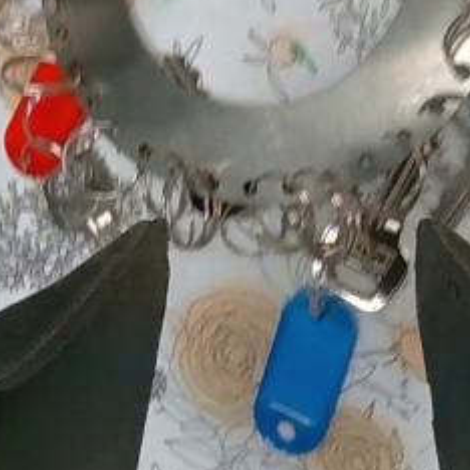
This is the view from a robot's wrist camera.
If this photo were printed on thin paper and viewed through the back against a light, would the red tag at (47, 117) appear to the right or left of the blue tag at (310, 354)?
Right
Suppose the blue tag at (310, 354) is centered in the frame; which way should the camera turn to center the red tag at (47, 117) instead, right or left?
Left
